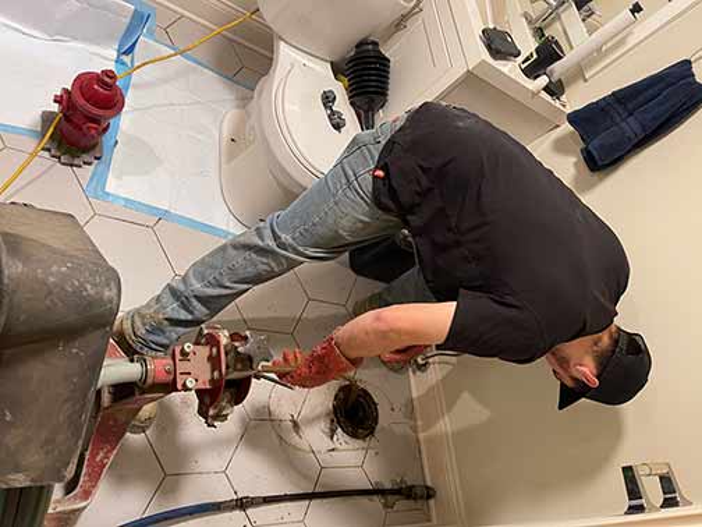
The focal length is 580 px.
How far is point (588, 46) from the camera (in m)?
1.32
